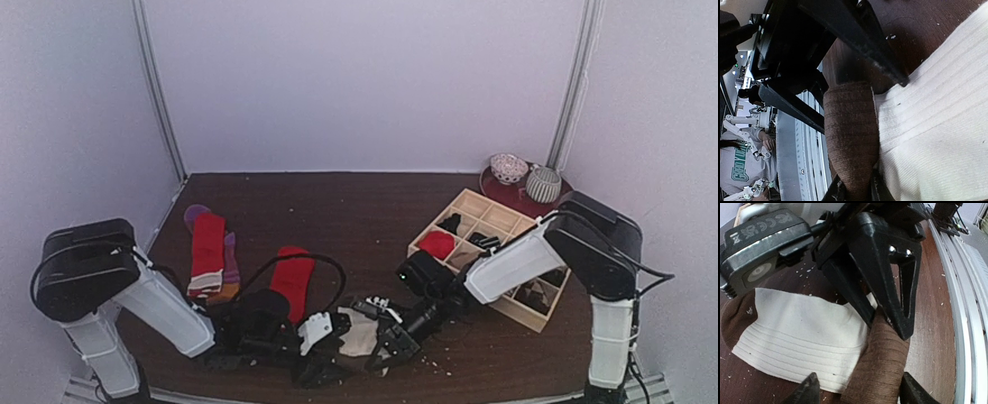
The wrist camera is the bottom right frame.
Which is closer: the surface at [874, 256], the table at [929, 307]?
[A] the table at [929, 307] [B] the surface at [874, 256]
[B] the surface at [874, 256]
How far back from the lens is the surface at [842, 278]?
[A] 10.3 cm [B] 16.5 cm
[A] 10.3 cm
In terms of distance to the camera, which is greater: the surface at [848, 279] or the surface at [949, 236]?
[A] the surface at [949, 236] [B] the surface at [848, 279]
[A] the surface at [949, 236]
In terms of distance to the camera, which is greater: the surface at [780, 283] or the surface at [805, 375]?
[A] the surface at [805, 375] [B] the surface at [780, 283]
[B] the surface at [780, 283]
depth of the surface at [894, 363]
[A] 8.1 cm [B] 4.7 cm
[A] 8.1 cm
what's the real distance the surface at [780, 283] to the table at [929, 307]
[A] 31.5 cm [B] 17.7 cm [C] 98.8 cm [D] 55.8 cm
[B] 17.7 cm
